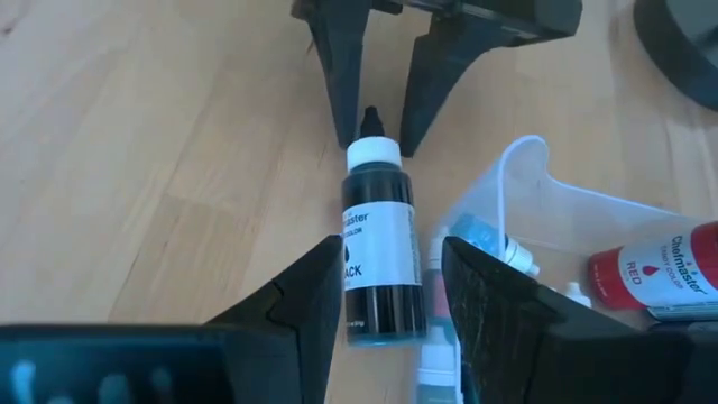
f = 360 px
**Question:** Suppose a robot drags the red-labelled bottle seen at [659, 271] a little to the right. Relative to the image, is that toward the centre or away from the centre?
**Answer:** away from the centre

**Question:** From the viewpoint of someone looking back toward the camera, is the red-labelled bottle seen at [659, 271] left of the small dark bottle seen at [383, 271]?
**Answer:** yes

